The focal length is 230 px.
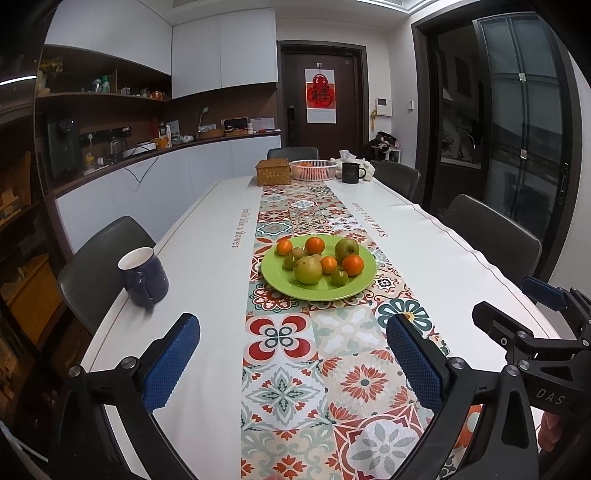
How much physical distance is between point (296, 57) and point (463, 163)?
7.199ft

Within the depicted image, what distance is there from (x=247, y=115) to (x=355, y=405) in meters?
2.45

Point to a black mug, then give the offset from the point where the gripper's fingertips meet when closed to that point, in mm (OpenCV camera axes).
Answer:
(351,172), offset (282, -414, 891)

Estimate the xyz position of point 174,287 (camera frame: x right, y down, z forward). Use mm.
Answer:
(-241, 74, 412)

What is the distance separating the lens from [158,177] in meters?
1.34

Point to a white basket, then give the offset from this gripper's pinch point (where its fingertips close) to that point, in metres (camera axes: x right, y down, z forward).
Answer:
(313, 170), offset (0.101, -0.434, 0.940)

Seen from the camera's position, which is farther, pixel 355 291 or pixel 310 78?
pixel 310 78

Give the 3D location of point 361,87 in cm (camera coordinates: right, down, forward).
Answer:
(76.4, -183.3, 198.0)

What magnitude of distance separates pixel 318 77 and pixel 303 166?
5.961 feet

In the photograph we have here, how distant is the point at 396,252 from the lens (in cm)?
49.1

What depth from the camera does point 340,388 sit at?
23.1 cm

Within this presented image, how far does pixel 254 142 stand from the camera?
1.93 metres

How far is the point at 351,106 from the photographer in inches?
86.22

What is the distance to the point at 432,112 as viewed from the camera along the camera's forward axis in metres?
1.51

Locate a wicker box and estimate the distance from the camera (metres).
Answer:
(273, 172), 1.021 metres

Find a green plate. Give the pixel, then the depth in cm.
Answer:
(355, 286), 36.9 cm

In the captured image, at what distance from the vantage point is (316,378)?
0.25 m

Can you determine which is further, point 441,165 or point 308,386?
point 441,165

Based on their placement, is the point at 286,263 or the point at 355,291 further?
the point at 286,263

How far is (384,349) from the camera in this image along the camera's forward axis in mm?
274

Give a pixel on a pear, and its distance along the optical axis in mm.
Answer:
[307, 270], 376 mm

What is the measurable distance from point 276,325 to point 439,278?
0.34m

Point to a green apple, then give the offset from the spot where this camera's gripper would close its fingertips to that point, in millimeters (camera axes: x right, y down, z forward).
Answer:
(346,247), offset (104, -41, 300)
